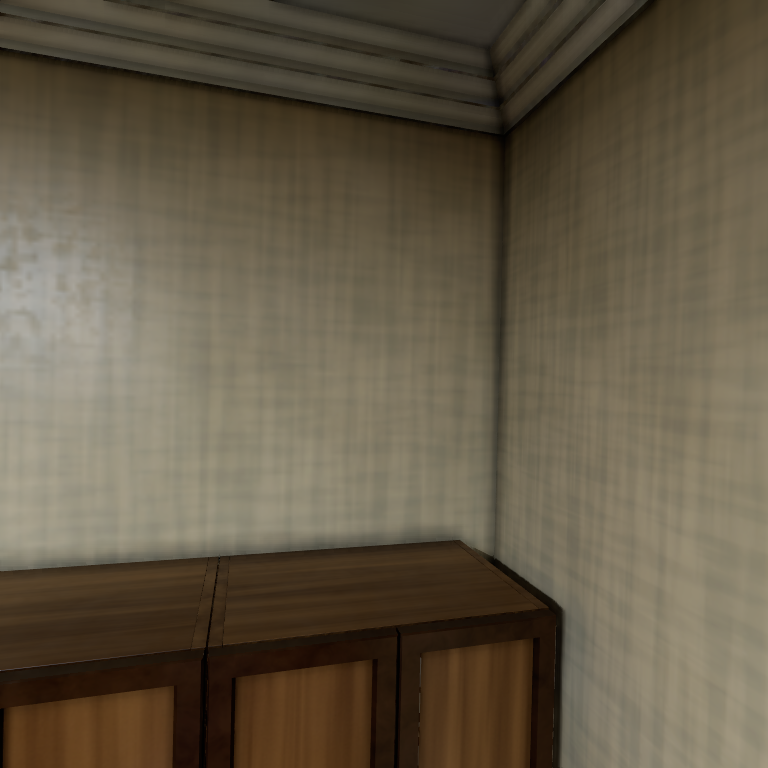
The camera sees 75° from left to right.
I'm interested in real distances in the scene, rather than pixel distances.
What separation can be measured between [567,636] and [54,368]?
2.983ft

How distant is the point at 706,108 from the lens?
55.7 centimetres

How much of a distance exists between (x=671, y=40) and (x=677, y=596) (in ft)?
2.189

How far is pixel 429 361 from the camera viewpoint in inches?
37.73

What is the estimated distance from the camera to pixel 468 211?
976mm

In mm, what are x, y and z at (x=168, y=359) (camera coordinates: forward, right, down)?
(833, -361, -41)

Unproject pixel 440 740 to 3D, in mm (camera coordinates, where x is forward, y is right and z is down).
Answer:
(637, 72, 457)

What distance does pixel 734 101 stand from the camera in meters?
0.525

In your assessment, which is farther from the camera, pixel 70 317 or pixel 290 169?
pixel 290 169

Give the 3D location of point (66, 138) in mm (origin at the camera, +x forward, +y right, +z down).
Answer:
(788, -503, -389)

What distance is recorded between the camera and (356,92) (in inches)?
35.23

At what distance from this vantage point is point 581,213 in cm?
76.2

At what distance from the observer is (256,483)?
874 millimetres

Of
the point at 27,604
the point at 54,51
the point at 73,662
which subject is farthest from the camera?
the point at 54,51

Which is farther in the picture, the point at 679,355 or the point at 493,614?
the point at 493,614

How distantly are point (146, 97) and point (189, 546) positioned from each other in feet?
2.464

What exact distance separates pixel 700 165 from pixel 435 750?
30.60 inches

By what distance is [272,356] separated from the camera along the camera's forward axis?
0.879 meters

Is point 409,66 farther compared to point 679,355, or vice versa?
point 409,66

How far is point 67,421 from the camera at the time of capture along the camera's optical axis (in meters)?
0.794

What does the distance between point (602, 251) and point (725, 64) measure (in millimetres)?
242

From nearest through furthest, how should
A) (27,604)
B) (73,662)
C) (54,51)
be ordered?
(73,662) < (27,604) < (54,51)

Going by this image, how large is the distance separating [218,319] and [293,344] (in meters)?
0.133
